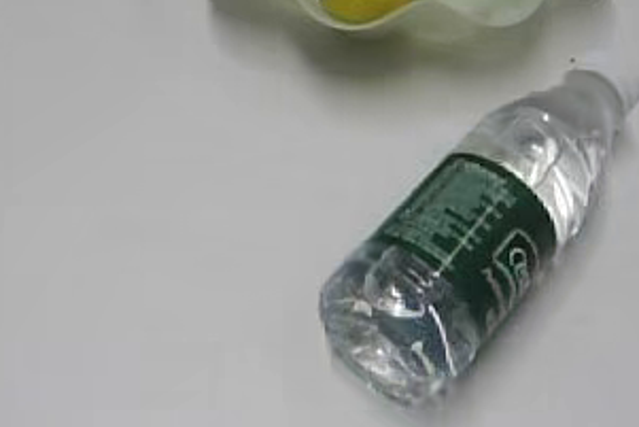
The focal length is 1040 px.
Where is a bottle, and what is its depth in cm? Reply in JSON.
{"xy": [427, 287], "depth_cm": 35.8}
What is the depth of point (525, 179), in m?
0.386
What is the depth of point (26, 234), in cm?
42.4
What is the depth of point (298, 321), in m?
0.412
